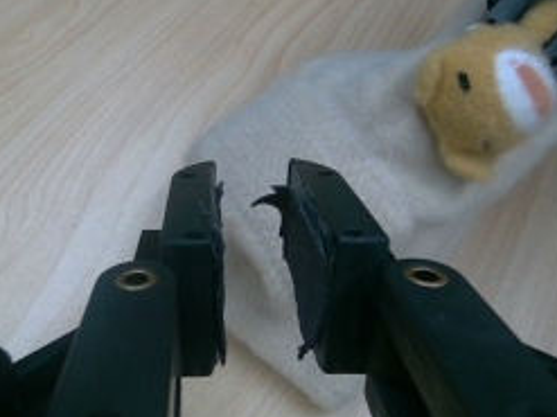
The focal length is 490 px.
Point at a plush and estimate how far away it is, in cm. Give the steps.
Position in the image: (481, 82)
Opposite edges: (468, 32), (549, 113)
Apparent span = √((549 − 468)² + (113 − 32)²) = 115 px
Real span ≈ 3.3 cm
Depth = focal length × real span / apparent span = 490 × 3.3 / 115 = 14.1 cm
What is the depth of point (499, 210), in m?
0.237
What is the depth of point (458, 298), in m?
0.069
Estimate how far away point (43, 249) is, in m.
0.209
